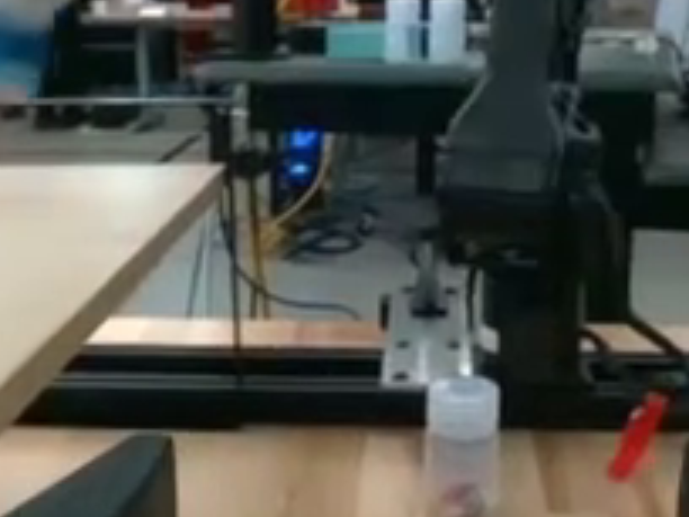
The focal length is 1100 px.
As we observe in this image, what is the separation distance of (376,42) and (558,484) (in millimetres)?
642

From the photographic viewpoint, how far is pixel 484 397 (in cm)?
48.6

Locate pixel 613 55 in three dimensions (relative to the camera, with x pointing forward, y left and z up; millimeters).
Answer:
(1079, -262, 198)

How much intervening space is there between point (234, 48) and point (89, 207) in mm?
695

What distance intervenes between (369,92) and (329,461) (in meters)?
0.549

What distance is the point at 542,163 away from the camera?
541 mm

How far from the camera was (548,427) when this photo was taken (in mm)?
594

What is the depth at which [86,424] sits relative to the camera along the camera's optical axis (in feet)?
1.982

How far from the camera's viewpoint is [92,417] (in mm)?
604

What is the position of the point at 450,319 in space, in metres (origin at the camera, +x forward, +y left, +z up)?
(0.683, -0.066, -0.038)

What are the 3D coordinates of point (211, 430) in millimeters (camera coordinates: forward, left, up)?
(594, 73, -94)

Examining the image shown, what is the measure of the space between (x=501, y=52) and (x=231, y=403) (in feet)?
0.774

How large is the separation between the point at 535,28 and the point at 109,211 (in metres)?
0.227

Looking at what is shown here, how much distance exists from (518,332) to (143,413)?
211 mm

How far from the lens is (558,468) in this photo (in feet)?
1.787

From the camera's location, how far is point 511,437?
58.1 cm

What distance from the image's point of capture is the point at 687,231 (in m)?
0.970

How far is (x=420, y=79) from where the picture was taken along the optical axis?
1015 mm
